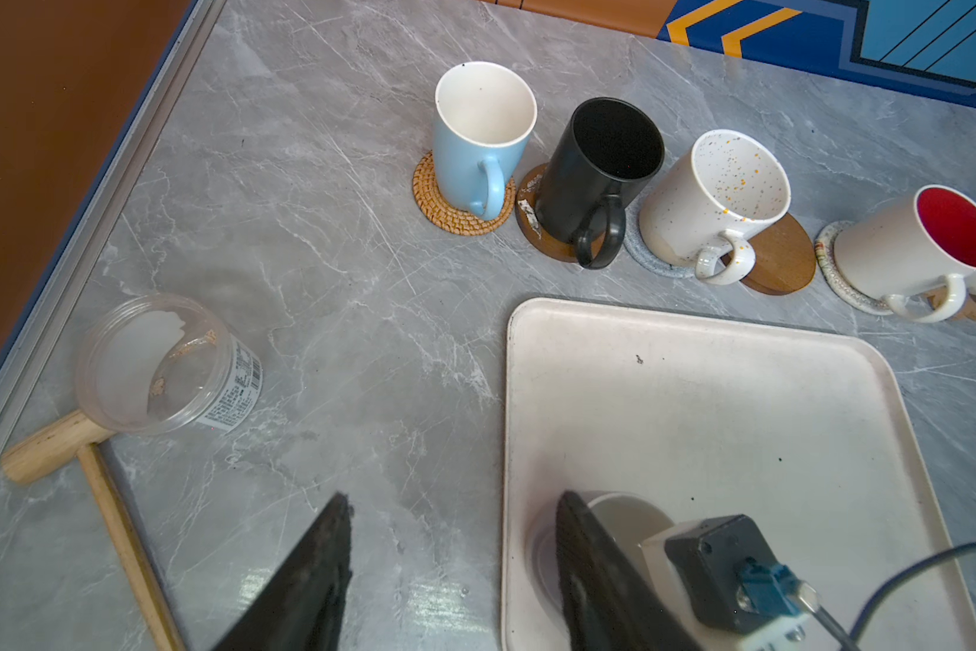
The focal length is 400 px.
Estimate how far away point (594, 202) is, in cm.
33.1
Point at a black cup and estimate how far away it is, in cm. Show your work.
Location: (621, 130)
Endpoints: (551, 157), (633, 198)
Size in pixels = sqrt((633 - 551)^2 + (198 - 157)^2) = 92 px
Actual size: about 7.4 cm
Depth = focal length * actual size / size in pixels = 400 * 7.4 / 92 = 32.2 cm
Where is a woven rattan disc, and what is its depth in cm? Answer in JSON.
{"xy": [456, 221], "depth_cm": 39.4}
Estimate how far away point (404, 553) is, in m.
0.290
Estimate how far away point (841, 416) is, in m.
0.370
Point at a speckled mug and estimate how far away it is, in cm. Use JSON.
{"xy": [708, 206], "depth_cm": 32.4}
